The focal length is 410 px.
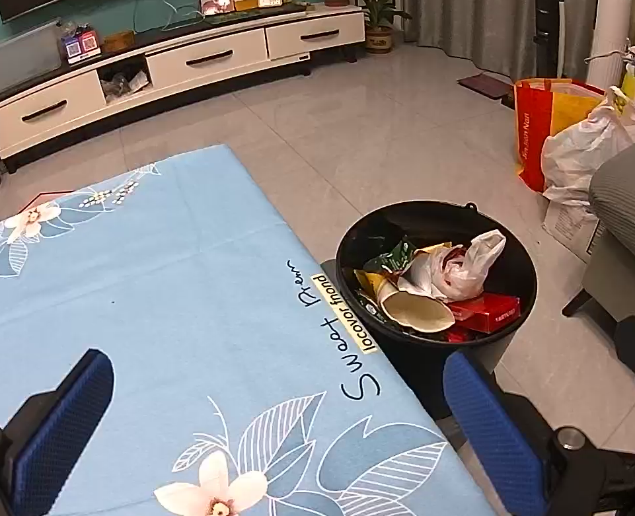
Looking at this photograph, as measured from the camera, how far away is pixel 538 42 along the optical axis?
4.705 ft

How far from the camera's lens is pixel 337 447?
0.298 metres

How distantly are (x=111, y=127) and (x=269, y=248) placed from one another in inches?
67.67

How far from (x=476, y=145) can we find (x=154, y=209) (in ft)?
4.273

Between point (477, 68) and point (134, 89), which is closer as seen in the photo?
point (134, 89)

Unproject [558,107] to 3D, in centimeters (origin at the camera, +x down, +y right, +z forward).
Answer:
(-44.7, 75.5, 103.2)

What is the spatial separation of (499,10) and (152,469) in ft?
8.014

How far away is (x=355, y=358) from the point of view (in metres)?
0.356

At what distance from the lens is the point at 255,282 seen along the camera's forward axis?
1.401 ft

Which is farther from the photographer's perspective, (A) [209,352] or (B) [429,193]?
(B) [429,193]

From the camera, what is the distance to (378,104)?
1741 millimetres

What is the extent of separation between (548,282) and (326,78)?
62.01 inches

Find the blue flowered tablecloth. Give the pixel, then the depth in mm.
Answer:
(173, 291), 423 mm

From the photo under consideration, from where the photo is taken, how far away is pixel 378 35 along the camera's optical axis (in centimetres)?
223.4

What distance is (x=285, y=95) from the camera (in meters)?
1.864

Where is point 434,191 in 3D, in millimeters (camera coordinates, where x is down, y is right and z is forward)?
(-208, 374, 1244)

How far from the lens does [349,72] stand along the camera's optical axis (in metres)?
2.071
